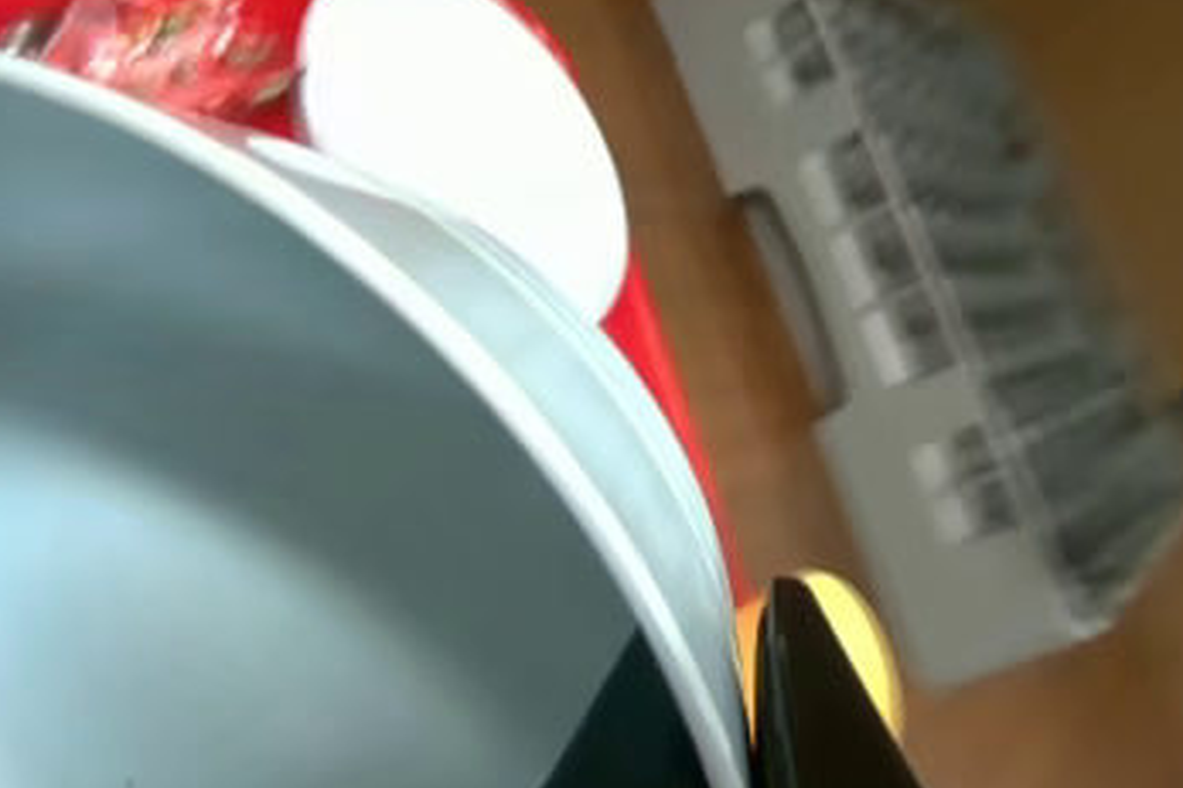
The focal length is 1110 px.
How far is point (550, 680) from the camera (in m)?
0.117
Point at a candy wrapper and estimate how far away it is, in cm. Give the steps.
Position in the image: (155, 35)
Endpoints: (8, 34), (288, 45)
Size in pixels = sqrt((288 - 8)**2 + (45 - 34)**2) = 280 px
Physical size ~ 10.0 cm
Depth = focal length * physical size / size in pixels = 1110 * 10.0 / 280 = 39.6 cm
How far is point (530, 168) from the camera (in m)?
0.529
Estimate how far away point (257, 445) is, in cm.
11.8
